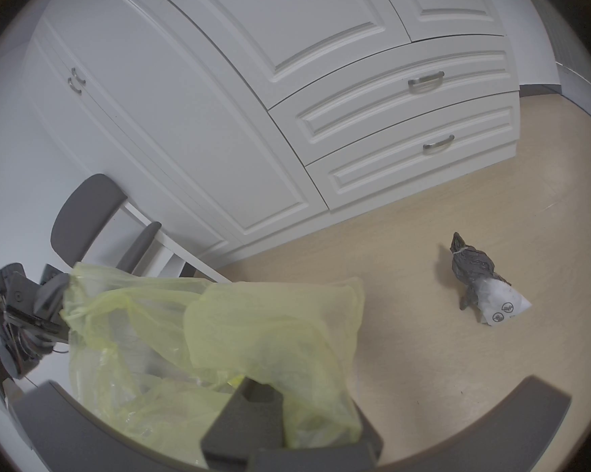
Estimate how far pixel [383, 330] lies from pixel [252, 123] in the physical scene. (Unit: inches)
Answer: About 23.8 inches, straight-line.
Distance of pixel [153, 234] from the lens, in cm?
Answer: Approximately 34.7 centimetres.
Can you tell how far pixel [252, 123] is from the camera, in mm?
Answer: Estimated at 401 millimetres.
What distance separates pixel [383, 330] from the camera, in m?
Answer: Depth: 0.351 metres.
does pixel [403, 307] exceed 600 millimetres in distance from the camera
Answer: no
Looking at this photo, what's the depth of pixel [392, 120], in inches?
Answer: Maybe 14.7 inches.
